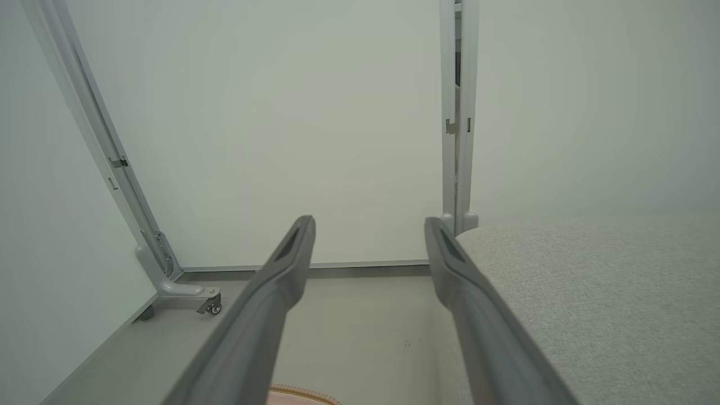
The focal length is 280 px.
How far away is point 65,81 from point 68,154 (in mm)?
194

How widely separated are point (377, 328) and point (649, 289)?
0.581 meters

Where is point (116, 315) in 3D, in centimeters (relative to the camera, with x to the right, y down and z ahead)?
(-67.4, 31.2, 73.9)

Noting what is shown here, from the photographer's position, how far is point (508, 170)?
28.28 inches

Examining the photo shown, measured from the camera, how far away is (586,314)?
0.940 feet

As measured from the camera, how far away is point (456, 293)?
3.15 inches

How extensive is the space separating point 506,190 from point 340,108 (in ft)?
1.622

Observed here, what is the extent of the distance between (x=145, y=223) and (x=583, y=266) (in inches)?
45.27

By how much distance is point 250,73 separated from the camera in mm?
698

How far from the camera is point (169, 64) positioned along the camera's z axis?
709mm

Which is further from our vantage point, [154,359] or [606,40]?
[154,359]

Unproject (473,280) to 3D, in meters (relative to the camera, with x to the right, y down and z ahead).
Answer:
(0.033, 0.022, 0.077)

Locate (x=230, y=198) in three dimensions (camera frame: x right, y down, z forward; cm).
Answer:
(-39.9, -1.4, 85.7)

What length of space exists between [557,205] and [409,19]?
60.9 cm

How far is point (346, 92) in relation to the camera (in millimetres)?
691

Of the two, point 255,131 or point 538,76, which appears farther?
point 255,131

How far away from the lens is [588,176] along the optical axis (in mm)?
694

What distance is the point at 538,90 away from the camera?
2.078ft

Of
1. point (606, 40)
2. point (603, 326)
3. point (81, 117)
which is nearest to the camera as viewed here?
point (603, 326)

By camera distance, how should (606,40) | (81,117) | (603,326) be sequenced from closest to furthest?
(603,326) → (606,40) → (81,117)

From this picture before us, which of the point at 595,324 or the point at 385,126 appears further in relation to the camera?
the point at 385,126

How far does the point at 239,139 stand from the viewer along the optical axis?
0.774 metres

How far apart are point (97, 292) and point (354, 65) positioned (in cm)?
88.7
